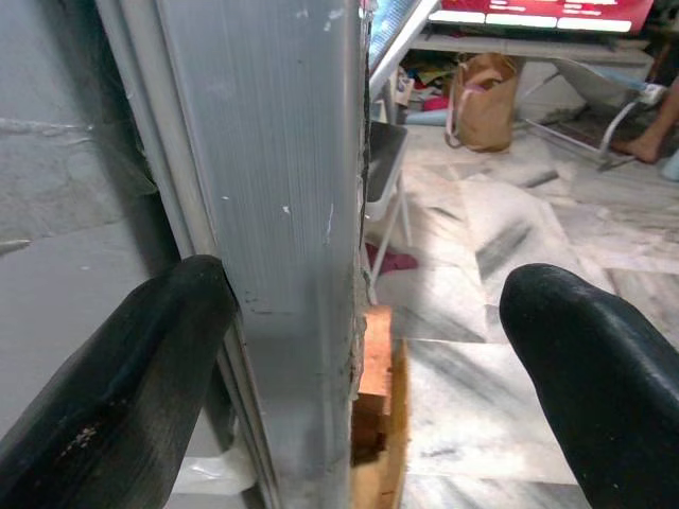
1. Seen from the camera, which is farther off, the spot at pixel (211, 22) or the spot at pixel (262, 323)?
spot at pixel (262, 323)
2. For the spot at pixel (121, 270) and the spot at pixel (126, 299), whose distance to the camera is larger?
spot at pixel (121, 270)
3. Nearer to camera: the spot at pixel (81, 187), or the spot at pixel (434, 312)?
spot at pixel (81, 187)
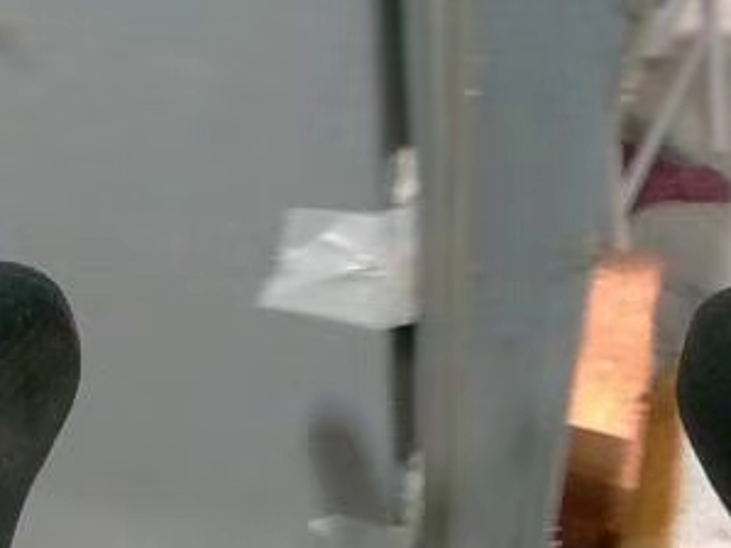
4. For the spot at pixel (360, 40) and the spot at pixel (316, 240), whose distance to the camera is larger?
spot at pixel (316, 240)
